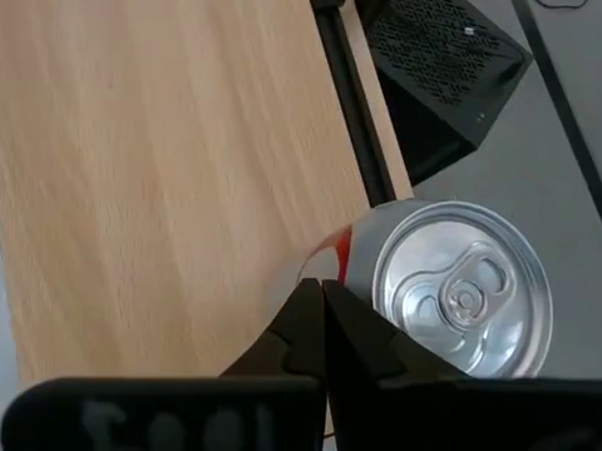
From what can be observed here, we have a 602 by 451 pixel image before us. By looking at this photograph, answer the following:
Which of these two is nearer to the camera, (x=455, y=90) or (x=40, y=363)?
(x=40, y=363)

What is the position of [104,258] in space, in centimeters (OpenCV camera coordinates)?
(-9.8, 1.7, 19.7)

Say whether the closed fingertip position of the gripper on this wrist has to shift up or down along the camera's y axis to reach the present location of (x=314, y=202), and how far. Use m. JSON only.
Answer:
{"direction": "up", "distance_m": 0.032}

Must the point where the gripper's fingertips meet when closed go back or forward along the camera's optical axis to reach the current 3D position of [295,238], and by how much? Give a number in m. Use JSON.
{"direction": "forward", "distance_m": 0.112}

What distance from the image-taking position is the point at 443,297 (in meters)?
0.10

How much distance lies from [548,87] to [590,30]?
32.6 centimetres

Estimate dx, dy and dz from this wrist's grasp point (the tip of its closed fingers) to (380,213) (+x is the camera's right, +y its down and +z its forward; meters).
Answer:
(0.018, -0.023, 0.007)

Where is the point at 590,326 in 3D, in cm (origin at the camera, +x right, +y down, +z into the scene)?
(82.4, 28.9, 119.7)

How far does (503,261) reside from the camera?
0.366ft

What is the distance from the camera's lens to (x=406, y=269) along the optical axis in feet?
0.34

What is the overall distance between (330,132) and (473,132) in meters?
0.44

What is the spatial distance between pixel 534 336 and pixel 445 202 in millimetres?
42

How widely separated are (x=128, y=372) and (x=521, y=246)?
16.7 cm

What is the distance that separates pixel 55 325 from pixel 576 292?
138.4cm

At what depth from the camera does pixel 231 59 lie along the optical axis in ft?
0.80

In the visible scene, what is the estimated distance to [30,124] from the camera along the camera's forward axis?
0.665 ft

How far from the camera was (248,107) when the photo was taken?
0.778ft

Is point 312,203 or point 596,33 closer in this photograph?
point 312,203

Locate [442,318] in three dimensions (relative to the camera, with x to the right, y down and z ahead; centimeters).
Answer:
(3.5, 2.3, 10.4)

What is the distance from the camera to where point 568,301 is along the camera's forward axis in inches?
47.17

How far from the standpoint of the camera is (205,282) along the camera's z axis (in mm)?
203

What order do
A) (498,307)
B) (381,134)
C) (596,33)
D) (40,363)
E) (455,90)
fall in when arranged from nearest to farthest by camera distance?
(498,307) < (40,363) < (381,134) < (455,90) < (596,33)

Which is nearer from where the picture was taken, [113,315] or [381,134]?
[113,315]

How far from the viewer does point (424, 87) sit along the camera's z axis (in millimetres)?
592

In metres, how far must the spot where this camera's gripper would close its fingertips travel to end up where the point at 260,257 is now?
0.11

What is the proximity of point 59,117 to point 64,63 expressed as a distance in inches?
1.27

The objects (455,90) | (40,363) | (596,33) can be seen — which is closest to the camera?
(40,363)
